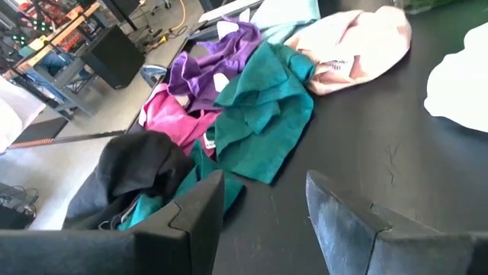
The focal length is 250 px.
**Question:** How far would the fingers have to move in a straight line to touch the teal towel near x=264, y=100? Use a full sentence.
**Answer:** From the end effector fingertips to the teal towel near x=264, y=100 it is 255 mm.

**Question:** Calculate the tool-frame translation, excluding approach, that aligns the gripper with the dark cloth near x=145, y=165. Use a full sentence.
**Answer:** To center the dark cloth near x=145, y=165 on the tool axis, the gripper moves 139 mm to the left and 82 mm down.

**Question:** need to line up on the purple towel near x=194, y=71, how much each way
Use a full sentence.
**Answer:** Getting the TCP in line with the purple towel near x=194, y=71 takes 101 mm to the left and 20 mm up.

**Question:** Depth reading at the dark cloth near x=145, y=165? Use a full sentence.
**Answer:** The camera's distance to the dark cloth near x=145, y=165 comes out to 314 mm.

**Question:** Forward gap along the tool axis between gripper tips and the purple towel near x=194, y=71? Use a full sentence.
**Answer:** The gripper's remaining advance to be level with the purple towel near x=194, y=71 is 345 mm.

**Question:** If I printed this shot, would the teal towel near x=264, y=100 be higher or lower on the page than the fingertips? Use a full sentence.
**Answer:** The teal towel near x=264, y=100 is higher in the shot.

